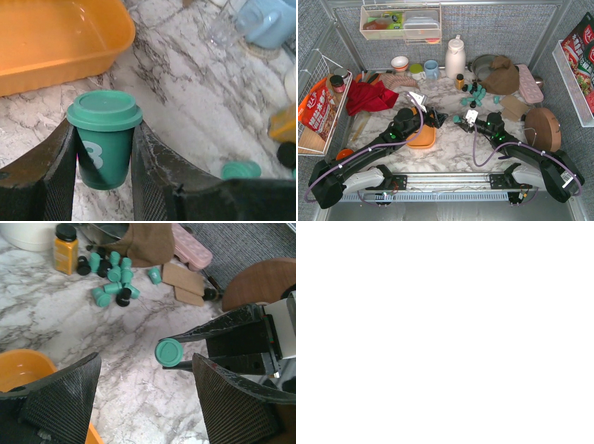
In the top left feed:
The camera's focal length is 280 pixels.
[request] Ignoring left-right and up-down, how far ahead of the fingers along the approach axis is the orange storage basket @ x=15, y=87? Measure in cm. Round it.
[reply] 11 centimetres
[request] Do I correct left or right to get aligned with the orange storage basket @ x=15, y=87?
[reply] left
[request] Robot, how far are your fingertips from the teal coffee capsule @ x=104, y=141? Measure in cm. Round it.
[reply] 3 centimetres
